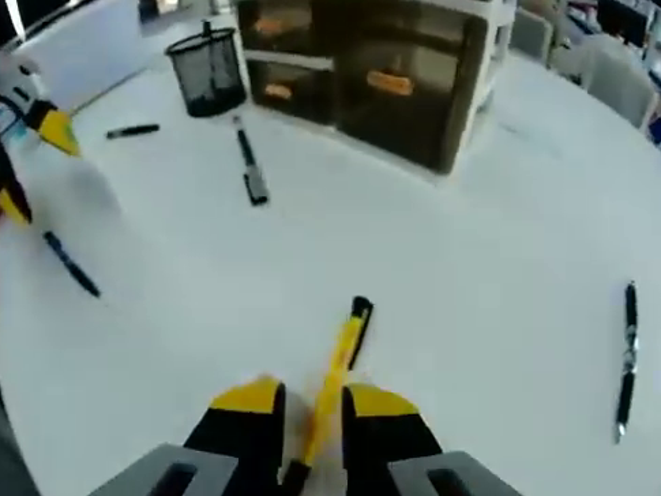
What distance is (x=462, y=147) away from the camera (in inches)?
7.93

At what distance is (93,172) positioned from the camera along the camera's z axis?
257mm

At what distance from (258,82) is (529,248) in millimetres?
293

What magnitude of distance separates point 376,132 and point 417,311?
0.146m

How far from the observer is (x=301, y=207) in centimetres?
20.6

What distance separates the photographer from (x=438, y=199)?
0.687ft

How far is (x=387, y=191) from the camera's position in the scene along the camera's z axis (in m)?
0.214

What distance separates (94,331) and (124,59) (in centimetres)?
68.0

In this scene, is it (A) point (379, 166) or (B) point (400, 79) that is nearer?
(B) point (400, 79)

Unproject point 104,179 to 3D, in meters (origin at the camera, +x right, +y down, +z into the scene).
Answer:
(-0.252, -0.079, 0.245)

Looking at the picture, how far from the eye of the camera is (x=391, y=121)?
20.6 cm

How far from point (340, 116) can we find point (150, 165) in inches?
7.76

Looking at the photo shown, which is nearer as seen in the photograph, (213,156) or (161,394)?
(161,394)

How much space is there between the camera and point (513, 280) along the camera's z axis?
0.550ft

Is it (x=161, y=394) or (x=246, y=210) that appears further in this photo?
(x=246, y=210)

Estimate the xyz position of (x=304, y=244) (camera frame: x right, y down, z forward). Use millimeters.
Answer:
(-17, -2, 186)

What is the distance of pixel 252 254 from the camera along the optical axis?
0.599 feet
